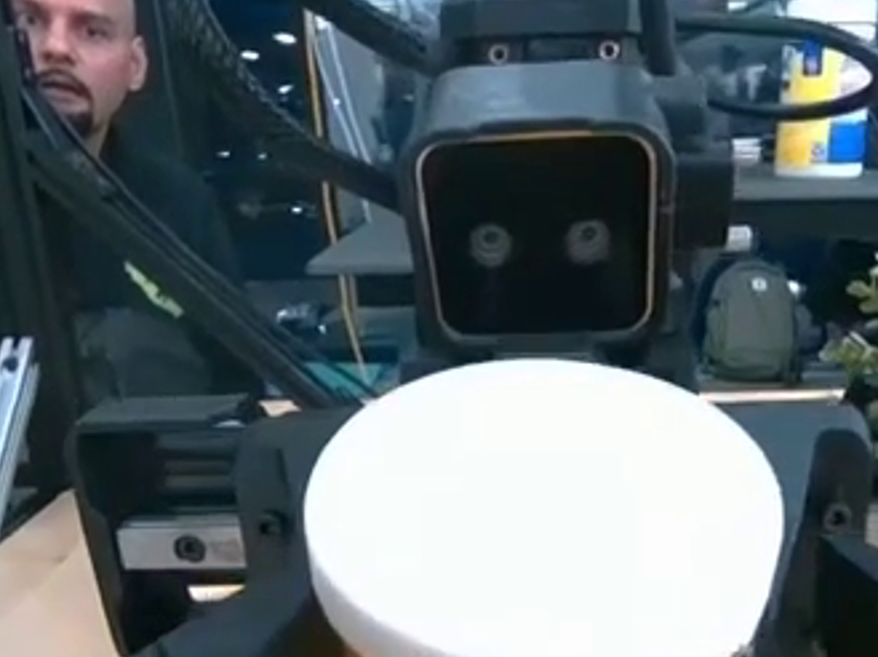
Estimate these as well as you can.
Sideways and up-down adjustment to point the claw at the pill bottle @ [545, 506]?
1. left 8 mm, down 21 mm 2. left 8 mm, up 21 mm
2

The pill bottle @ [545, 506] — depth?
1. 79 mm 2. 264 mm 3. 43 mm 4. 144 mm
1

